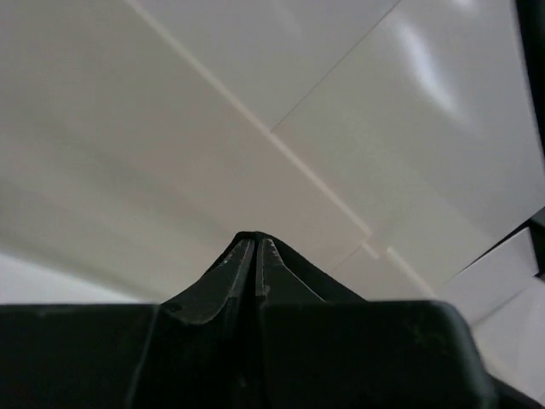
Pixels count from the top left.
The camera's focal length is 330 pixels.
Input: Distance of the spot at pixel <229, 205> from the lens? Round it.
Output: 82 cm
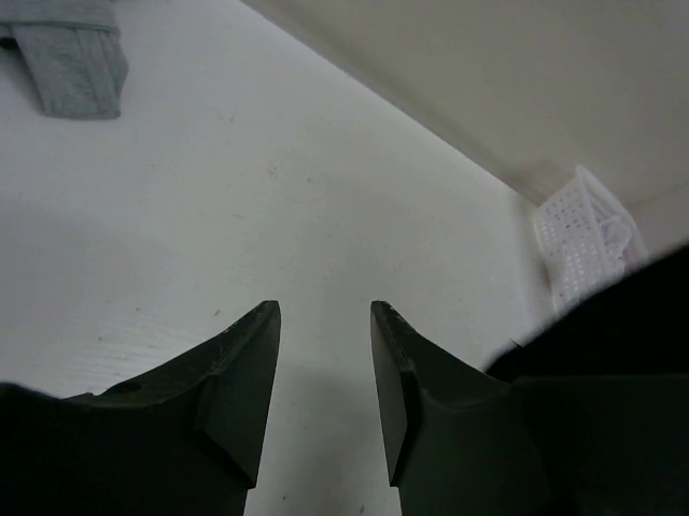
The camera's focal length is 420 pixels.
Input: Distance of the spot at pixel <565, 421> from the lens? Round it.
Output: 3 cm
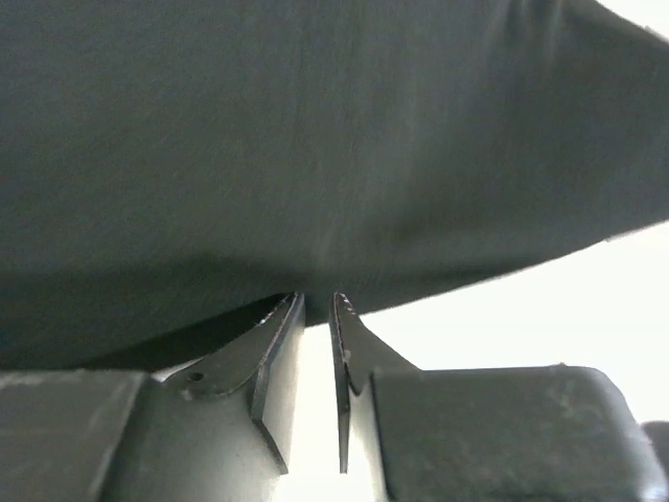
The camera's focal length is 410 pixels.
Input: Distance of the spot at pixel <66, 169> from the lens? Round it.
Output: 10 cm
